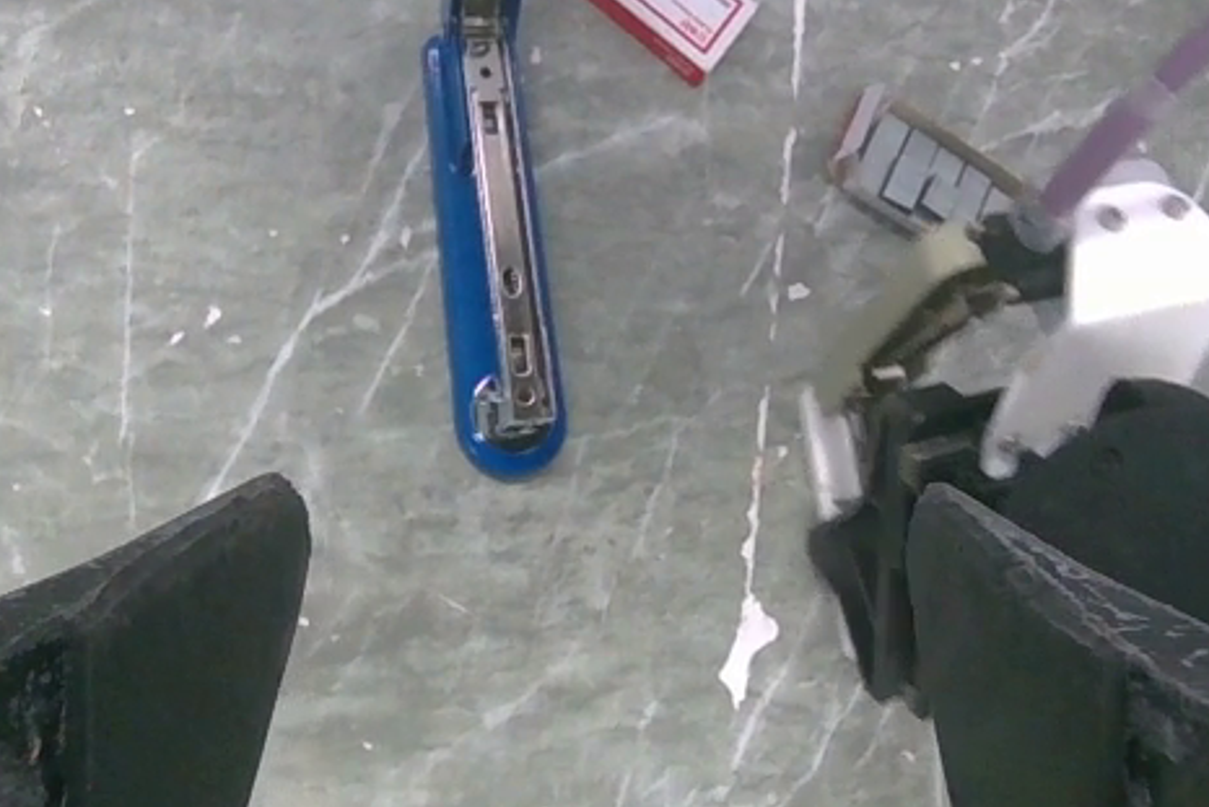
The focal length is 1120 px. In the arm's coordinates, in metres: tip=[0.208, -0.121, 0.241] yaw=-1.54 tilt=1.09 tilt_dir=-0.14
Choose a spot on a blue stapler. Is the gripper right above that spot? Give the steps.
Blue stapler: at (502, 346)
Spot straight below the gripper: (403, 542)
Gap right in the picture ≈ 0.025 m
Gap up in the picture ≈ 0.062 m
Picture right, in the arm's axes = (cos(yaw), sin(yaw)) = (cos(-1.54), sin(-1.54)) = (0.031, -1.000)
Picture up, in the arm's axes = (-sin(yaw), cos(yaw)) = (1.000, 0.031)
Move = gap right · picture right + gap up · picture up = 0.025 · (0.031, -1.000) + 0.062 · (1.000, 0.031) = (0.063, -0.023) m
Goal = tip + move = (0.208, -0.121) + (0.063, -0.023) = (0.271, -0.144) m
Distance to move = √(0.063² + (-0.023)²) = 0.067 m
Lined up (within 0.02 m)? 0.067 ≥ 0.02, so no
